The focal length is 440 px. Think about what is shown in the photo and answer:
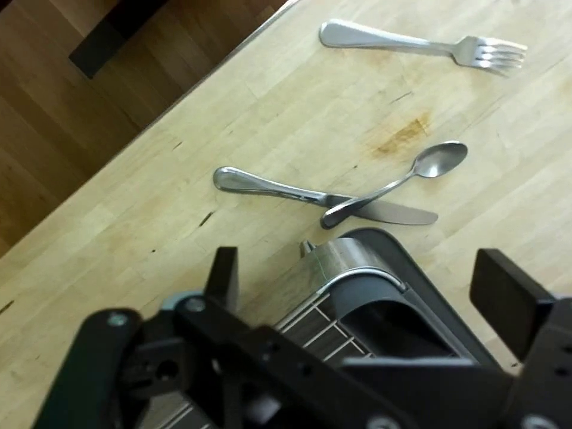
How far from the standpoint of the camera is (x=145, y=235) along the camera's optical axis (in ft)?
1.49

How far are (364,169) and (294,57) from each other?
13.4 centimetres

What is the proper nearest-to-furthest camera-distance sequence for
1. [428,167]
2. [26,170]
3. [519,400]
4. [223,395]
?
[519,400] → [223,395] → [428,167] → [26,170]

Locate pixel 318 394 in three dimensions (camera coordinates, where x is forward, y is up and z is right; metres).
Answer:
(0.076, -0.031, 0.006)

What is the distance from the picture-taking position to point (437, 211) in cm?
49.0

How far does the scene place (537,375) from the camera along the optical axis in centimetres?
8.4

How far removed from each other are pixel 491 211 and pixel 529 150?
0.07 meters

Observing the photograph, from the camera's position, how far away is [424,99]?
1.453 feet

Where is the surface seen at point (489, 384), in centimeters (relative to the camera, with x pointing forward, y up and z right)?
(9.1, -3.5, 4.1)

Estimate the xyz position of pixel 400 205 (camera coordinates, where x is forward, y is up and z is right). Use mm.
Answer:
(479, 9, 124)

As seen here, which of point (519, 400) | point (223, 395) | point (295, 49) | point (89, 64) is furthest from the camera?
point (89, 64)

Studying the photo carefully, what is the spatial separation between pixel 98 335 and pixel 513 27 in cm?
47.1

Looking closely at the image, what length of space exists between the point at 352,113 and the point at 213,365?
0.37 metres

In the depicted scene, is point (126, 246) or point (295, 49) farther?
point (126, 246)

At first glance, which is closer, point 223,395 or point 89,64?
point 223,395

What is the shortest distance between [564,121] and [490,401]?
482 mm

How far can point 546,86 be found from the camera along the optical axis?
1.494 feet

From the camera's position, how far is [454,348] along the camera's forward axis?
0.37 meters

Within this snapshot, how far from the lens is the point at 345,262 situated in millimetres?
379

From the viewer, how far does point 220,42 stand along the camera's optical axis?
1228mm

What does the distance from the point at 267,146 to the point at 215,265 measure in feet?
1.02

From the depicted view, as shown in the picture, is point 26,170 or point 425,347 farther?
point 26,170

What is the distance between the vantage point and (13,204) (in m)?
1.32
